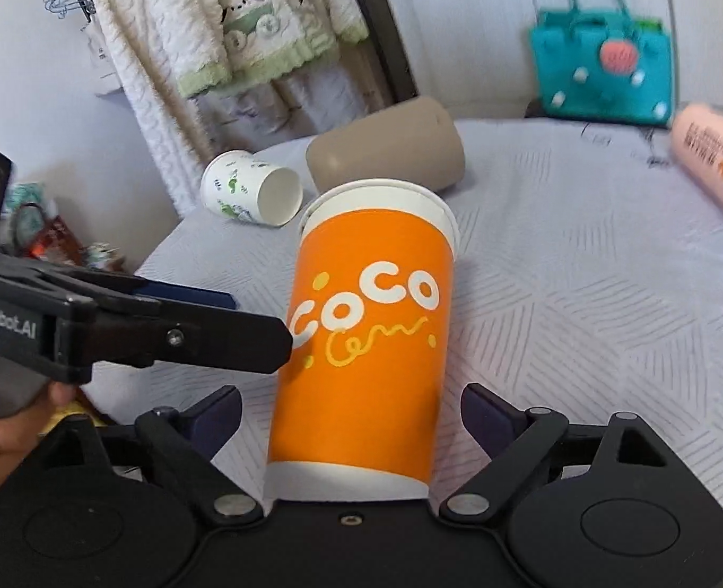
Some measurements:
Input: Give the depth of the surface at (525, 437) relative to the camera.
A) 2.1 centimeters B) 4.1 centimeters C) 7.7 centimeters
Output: C) 7.7 centimeters
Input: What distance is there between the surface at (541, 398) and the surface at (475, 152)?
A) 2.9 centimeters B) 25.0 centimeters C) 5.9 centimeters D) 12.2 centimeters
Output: B) 25.0 centimeters
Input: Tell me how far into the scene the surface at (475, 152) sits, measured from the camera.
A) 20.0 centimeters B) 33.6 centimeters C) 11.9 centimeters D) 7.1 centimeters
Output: B) 33.6 centimeters
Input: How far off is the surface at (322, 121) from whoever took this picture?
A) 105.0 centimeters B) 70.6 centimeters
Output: A) 105.0 centimeters
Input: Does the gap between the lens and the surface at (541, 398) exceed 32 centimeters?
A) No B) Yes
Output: A) No
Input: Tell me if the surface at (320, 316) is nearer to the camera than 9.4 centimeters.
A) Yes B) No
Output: B) No
